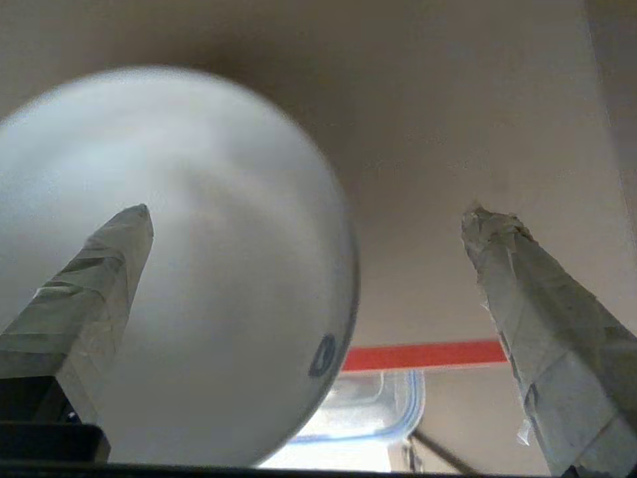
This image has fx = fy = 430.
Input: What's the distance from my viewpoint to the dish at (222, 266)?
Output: 0.16 m
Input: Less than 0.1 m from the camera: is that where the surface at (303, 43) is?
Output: no
